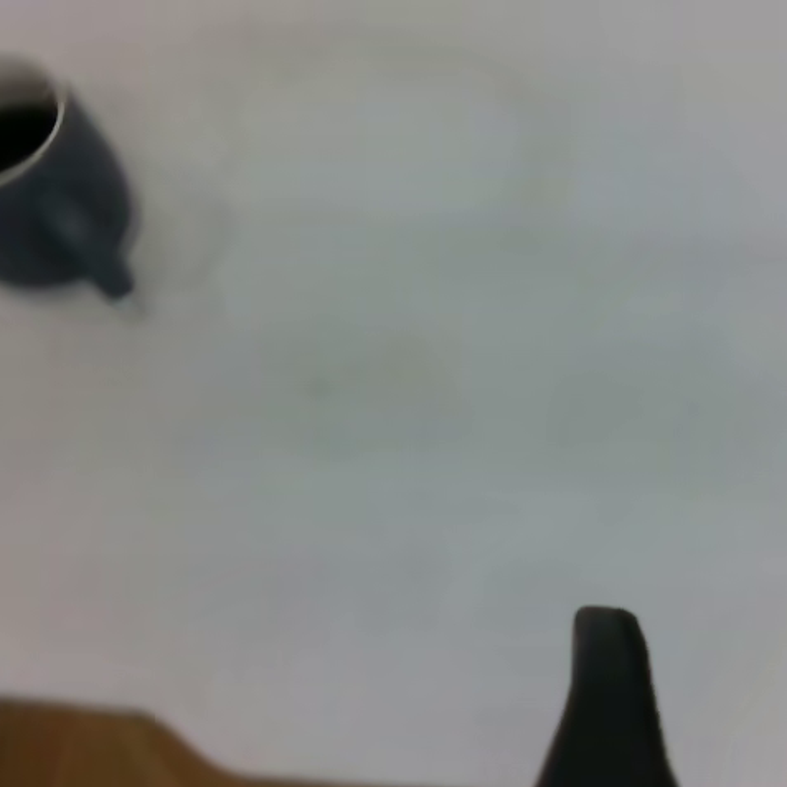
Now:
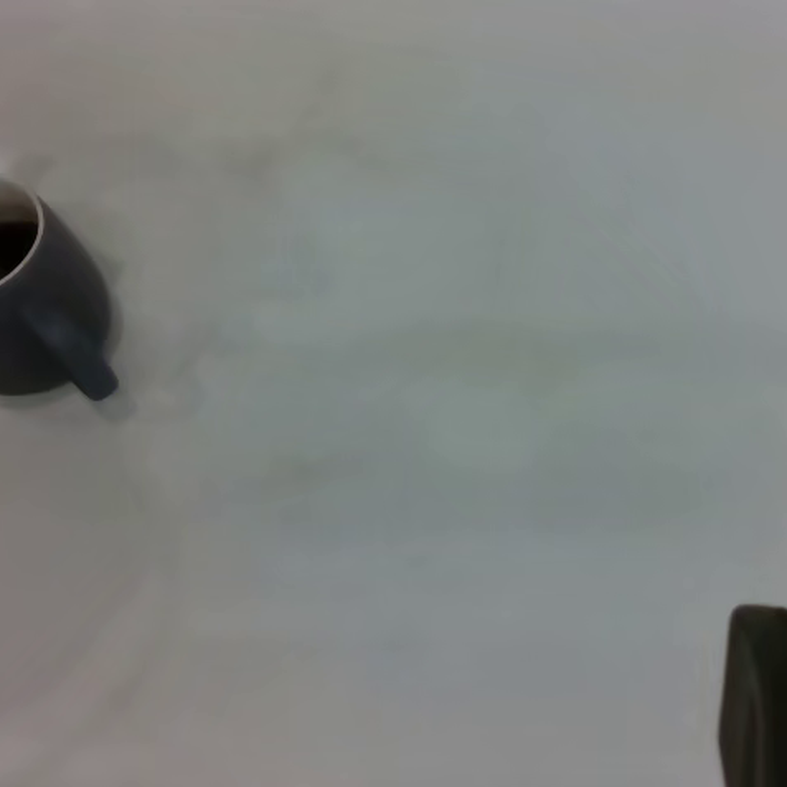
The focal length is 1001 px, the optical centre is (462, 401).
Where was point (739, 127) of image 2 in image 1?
out of view
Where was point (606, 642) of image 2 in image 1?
[618, 576]
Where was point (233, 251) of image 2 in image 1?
[257, 147]
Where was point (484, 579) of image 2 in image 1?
[498, 505]
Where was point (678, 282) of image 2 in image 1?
[721, 209]
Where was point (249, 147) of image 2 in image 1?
[279, 36]
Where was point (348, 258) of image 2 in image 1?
[377, 162]
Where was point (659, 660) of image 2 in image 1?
[670, 598]
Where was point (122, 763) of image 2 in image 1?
[128, 664]
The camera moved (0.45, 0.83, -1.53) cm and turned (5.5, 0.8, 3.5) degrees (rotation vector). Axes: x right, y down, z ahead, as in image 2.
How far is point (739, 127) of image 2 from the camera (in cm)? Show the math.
Same point in image 1: out of view, so can't triangulate
Estimated depth ≈ 62.8 cm
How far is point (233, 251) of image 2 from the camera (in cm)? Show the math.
Same point in image 1: (257, 147)
Lens distortion: small
Corrected for the turn = (257, 147) rotated by (-5.5, -0.8, -3.5) degrees = (234, 260)
Shift in y = 260 - 251 = 9 px, too small to triangulate
Estimated depth ≈ 58.5 cm
